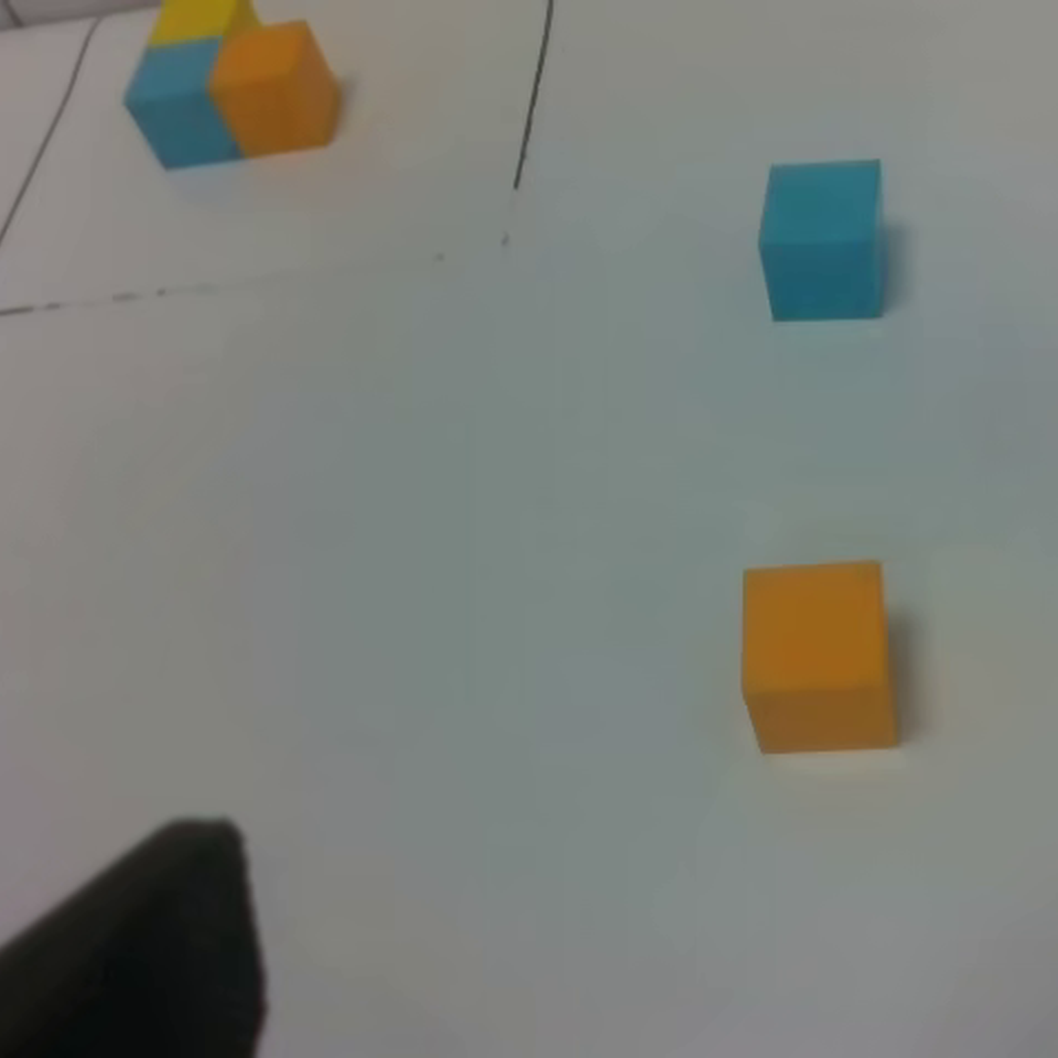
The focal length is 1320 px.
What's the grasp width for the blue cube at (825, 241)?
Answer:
4.3 cm wide.
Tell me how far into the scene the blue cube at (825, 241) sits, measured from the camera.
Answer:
Close to 45.5 cm.
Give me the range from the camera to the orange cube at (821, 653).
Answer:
Around 36.2 cm.
